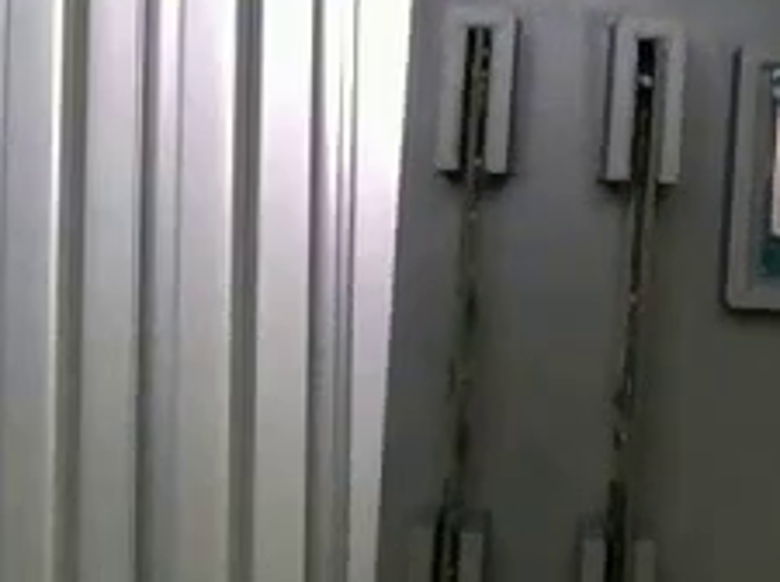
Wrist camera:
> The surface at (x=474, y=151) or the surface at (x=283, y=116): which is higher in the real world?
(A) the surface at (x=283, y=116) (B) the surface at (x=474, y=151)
B
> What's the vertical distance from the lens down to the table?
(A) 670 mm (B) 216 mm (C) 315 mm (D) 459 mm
C
